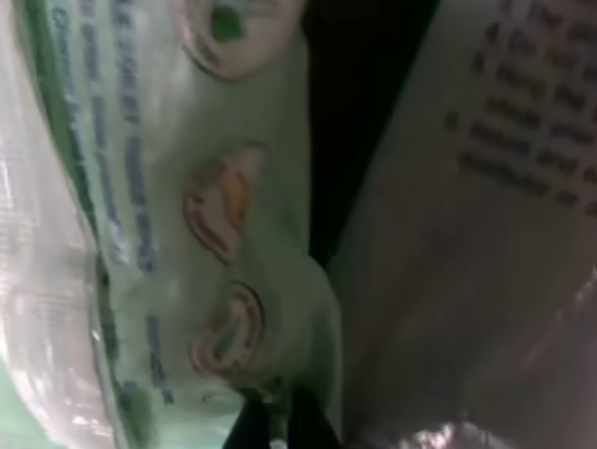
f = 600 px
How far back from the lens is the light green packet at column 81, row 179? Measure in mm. About 73 mm.
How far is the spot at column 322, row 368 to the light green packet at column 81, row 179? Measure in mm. About 42 mm.
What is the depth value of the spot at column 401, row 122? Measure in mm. About 77 mm.
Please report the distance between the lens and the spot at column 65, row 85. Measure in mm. About 68 mm.
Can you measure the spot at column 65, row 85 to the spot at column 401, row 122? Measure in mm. About 41 mm.
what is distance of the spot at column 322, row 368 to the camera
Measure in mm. About 86 mm.
